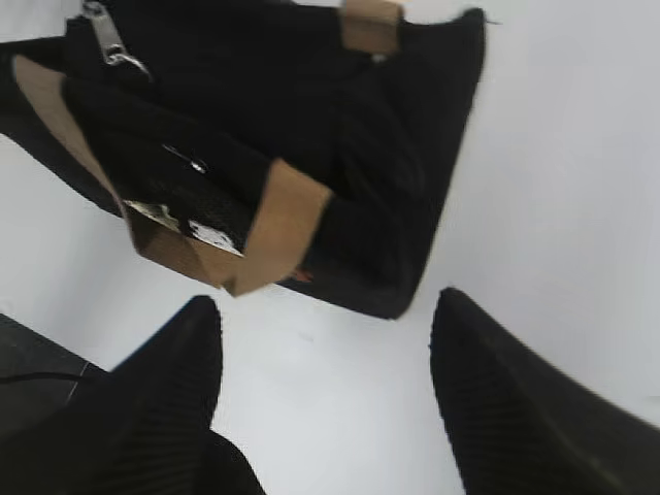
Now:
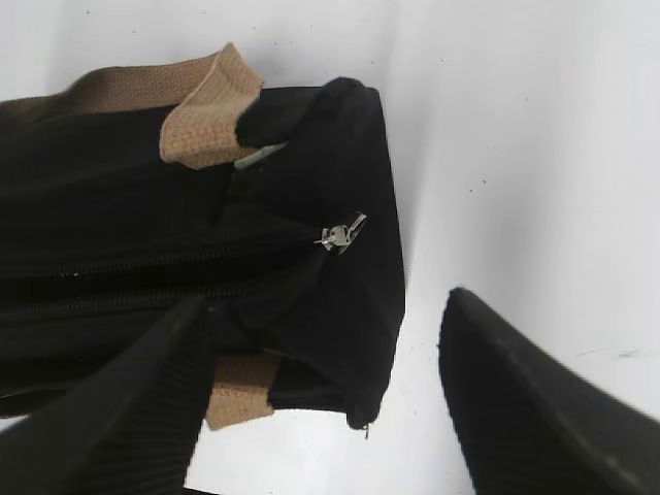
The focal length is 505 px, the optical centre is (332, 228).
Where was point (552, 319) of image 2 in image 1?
[595, 341]
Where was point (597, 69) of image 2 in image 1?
out of view
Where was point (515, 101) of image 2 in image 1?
[600, 140]
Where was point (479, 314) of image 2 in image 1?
on the gripper
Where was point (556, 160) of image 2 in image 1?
[626, 197]
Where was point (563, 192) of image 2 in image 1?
[627, 226]
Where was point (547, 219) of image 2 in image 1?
[608, 246]
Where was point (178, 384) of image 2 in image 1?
on the gripper
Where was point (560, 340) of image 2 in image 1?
[599, 364]
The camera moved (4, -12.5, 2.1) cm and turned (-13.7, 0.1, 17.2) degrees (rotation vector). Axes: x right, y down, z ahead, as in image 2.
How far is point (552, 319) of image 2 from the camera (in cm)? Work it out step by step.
Match in image 1: (595, 341)
Lens distortion: small
With the camera's turn undone = (595, 341) rotated by (13.7, -0.1, -17.2) degrees = (596, 139)
Disparity in y = 139 − 319 = -180 px
Pixels from centre = 139 − 228 = -89 px
Depth = (focal length × move down − pixels from centre × move ahead) / disparity = (505 × (-12.5) − (-89) × 2.1) / (-180) = (-6312.5 − (-186.9)) / (-180) = -6125.6 / (-180) = 34.0 cm
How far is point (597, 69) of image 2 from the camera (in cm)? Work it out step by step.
Match in image 1: out of view, so can't triangulate
Estimated depth ≈ 31.2 cm
